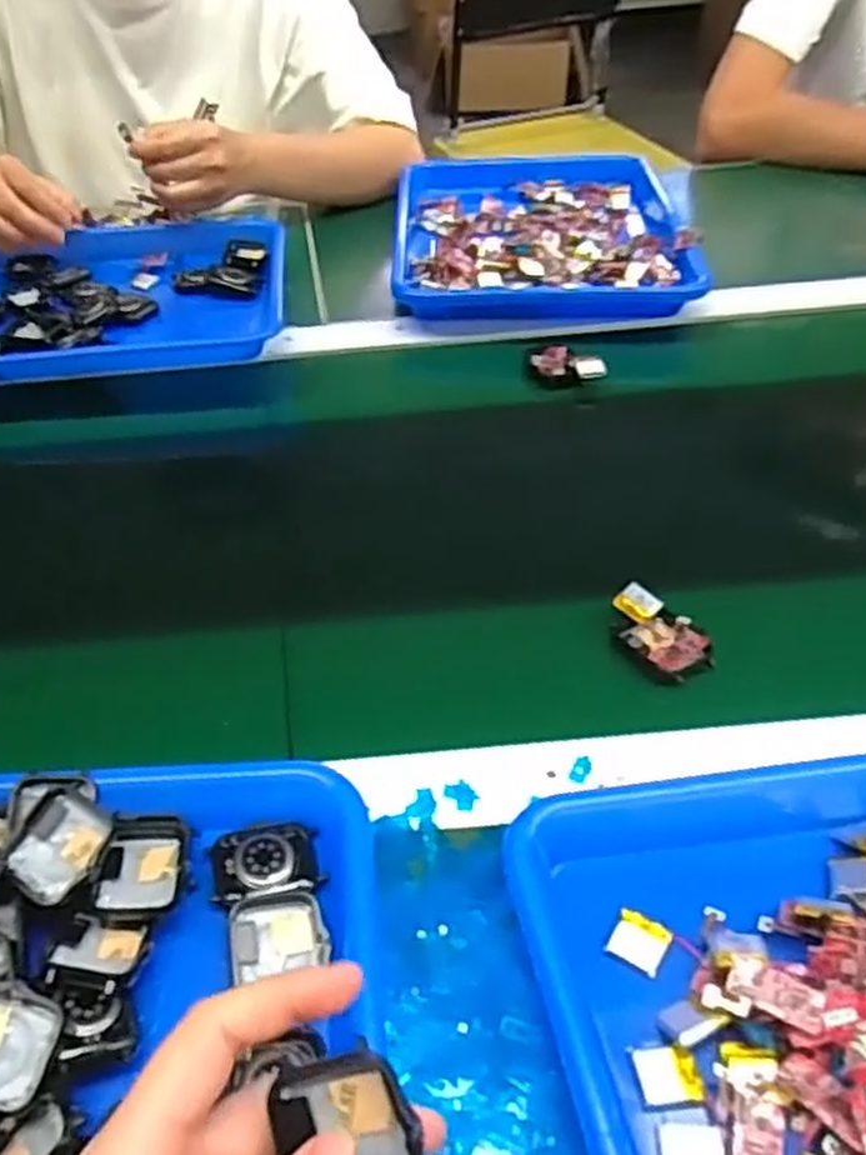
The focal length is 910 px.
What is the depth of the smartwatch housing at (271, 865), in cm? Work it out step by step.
Edge pixels: (212, 874), (316, 850)
Physical span: about 4.6 cm
Span in the image = sqrt((316 - 212)^2 + (874 - 850)^2) = 107 px
Depth = focal length * physical span / span in the image = 910 * 4.6 / 107 = 39.1 cm
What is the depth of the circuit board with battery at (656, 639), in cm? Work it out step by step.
Edge pixels: (613, 597), (707, 670)
Physical span: about 6.2 cm
Span in the image = sqrt((707 - 613)^2 + (670 - 597)^2) = 119 px
Depth = focal length * physical span / span in the image = 910 * 6.2 / 119 = 47.4 cm
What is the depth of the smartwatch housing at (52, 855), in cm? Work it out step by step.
Edge pixels: (91, 800), (25, 898)
Physical span: about 4.9 cm
Span in the image = sqrt((91 - 25)^2 + (898 - 800)^2) = 118 px
Depth = focal length * physical span / span in the image = 910 * 4.9 / 118 = 37.8 cm
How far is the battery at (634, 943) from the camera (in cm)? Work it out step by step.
Edge pixels: (612, 929), (665, 956)
Physical span: about 2.3 cm
Span in the image = sqrt((665 - 612)^2 + (956 - 929)^2) = 59 px
Depth = focal length * physical span / span in the image = 910 * 2.3 / 59 = 35.5 cm
